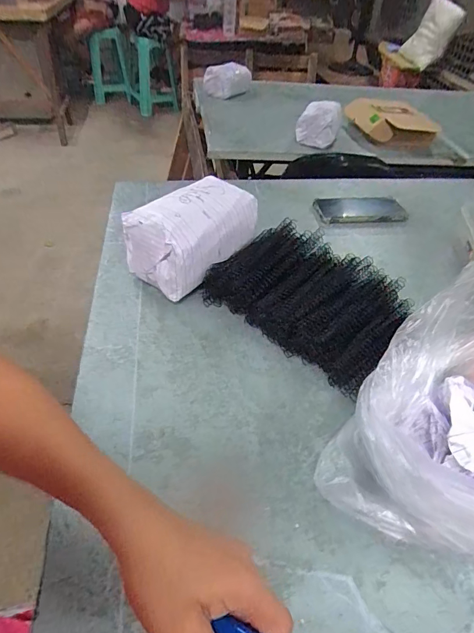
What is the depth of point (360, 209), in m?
0.778
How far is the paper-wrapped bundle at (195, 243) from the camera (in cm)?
57.6
